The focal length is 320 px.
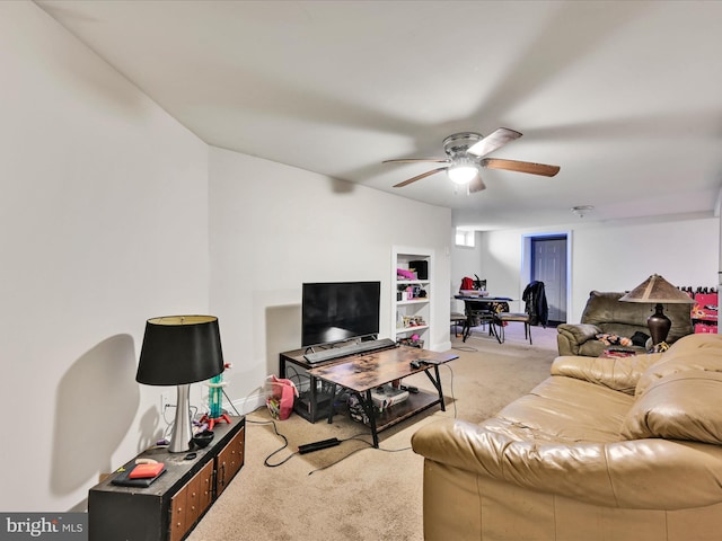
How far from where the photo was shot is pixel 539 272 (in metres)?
7.75

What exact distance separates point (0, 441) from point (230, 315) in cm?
167

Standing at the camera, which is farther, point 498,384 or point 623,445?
point 498,384

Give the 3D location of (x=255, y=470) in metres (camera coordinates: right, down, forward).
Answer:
(-0.68, 1.29, 2.07)

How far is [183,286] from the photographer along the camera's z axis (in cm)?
228

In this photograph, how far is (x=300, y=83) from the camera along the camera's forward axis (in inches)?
68.5

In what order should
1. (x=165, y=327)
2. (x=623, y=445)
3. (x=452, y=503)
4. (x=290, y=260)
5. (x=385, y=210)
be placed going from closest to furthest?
(x=623, y=445) → (x=452, y=503) → (x=165, y=327) → (x=290, y=260) → (x=385, y=210)

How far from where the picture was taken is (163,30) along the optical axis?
1356 millimetres

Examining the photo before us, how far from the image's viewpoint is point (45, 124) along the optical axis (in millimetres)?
1259

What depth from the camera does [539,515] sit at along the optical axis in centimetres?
113

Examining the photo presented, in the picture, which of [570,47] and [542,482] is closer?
[542,482]

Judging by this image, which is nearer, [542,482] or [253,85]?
[542,482]

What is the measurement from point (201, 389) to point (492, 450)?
87.8 inches

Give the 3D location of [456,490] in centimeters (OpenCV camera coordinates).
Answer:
(38, 87, 127)

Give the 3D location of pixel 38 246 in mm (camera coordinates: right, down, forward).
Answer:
(-1235, -93, 1231)

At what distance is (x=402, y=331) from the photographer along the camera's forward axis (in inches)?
177

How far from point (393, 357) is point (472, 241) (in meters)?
5.87

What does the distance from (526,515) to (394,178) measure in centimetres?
306

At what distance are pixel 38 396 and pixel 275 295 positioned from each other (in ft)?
6.24

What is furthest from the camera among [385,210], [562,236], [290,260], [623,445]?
[562,236]

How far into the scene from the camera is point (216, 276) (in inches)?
105

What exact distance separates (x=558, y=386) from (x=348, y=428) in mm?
1629

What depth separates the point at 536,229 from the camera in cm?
736
